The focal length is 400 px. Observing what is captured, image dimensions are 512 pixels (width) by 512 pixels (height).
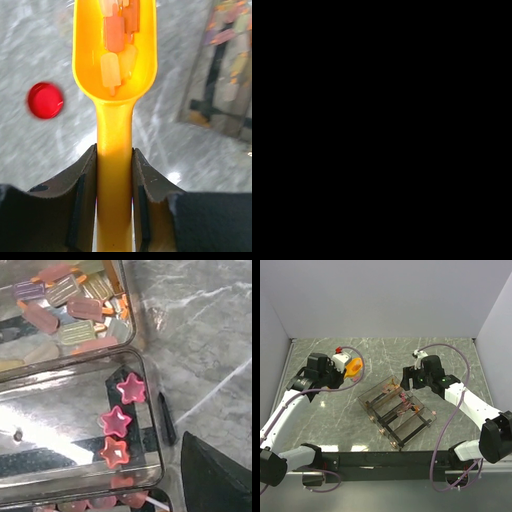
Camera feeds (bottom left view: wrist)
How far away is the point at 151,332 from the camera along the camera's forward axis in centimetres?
28.2

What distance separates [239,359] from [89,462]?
128 mm

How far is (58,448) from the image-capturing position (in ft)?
0.967

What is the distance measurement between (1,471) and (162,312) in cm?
17.3

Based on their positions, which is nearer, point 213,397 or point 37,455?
point 213,397

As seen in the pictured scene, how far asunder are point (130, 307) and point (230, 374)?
0.263ft

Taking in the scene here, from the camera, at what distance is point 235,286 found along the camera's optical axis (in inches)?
10.67

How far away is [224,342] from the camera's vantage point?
0.272 metres

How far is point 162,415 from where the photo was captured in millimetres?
279

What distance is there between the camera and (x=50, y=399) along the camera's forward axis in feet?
0.971

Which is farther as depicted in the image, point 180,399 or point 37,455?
point 37,455

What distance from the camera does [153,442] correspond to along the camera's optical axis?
280mm

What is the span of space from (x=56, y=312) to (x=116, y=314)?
4.6 cm

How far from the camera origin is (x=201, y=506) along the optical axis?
11.9cm

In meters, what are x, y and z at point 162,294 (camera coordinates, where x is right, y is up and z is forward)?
(0.025, 0.064, 0.280)

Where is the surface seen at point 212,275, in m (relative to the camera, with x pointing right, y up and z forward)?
(0.058, 0.074, 0.274)

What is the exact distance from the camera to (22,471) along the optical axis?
30.1cm

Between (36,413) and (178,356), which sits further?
(36,413)

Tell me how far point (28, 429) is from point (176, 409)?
113mm

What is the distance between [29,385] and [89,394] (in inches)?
1.89

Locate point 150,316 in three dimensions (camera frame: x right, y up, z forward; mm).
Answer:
(16, 49, 282)
